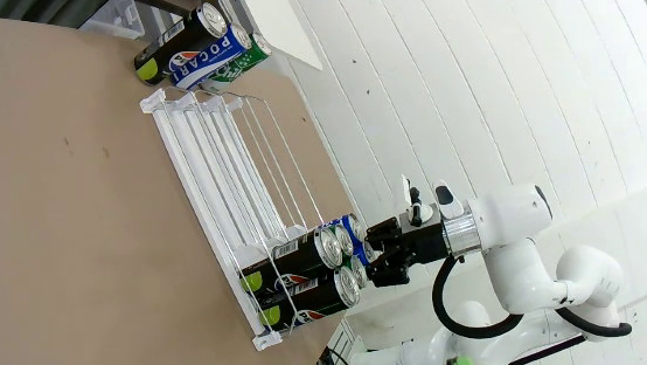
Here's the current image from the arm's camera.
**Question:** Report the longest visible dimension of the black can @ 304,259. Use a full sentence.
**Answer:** The real-world length of the black can @ 304,259 comes to approximately 14.0 centimeters.

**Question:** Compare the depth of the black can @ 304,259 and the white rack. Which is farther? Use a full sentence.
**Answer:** As for the black can @ 304,259 and the white rack, the farther away is the white rack.

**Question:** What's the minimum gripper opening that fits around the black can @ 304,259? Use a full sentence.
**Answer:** The real width of the black can @ 304,259 is roughly 5.4 centimeters.

